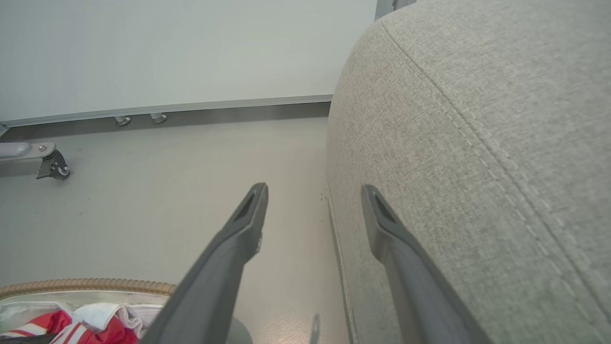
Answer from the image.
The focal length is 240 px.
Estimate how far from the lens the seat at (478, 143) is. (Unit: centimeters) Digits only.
10.7

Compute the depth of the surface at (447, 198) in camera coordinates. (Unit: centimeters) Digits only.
10.9

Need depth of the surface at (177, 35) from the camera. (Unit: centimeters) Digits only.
47.1

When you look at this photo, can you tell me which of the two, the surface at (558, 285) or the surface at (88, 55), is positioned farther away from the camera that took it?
surface at (88, 55)

